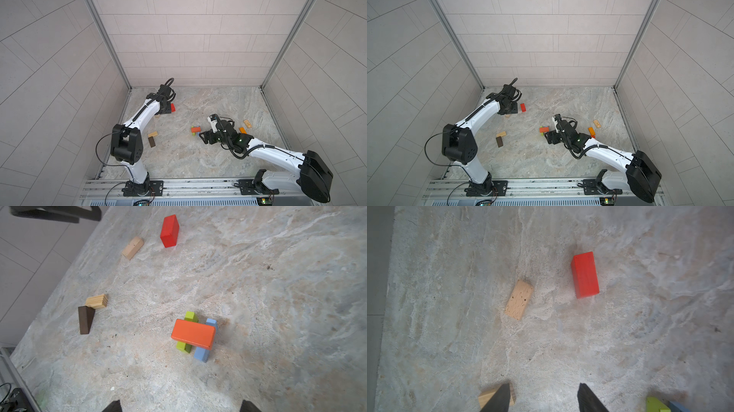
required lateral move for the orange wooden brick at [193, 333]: Right.
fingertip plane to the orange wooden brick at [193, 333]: 4.4 in.
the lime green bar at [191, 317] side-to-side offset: 0.8 in right.
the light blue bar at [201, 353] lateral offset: 1.3 in right.
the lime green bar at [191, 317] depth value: 8.9 in.
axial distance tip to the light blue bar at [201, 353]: 4.0 in.
